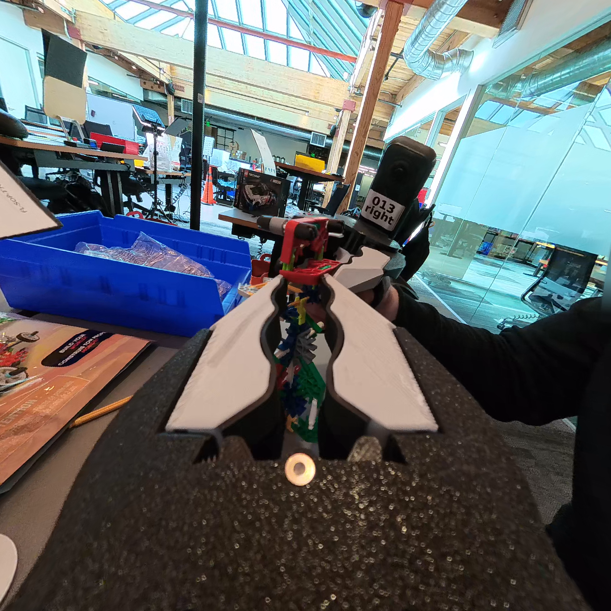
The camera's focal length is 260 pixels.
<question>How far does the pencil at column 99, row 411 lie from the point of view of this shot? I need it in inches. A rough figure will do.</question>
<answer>9 in</answer>
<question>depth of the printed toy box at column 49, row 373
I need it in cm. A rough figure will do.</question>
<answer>25 cm</answer>
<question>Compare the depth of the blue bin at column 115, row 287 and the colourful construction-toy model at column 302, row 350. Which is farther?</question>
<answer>the blue bin</answer>
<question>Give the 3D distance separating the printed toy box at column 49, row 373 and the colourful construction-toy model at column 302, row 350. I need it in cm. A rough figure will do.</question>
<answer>26 cm</answer>
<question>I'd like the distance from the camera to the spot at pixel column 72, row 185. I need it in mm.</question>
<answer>2401 mm</answer>
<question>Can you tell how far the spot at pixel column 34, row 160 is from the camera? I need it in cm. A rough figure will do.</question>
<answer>155 cm</answer>
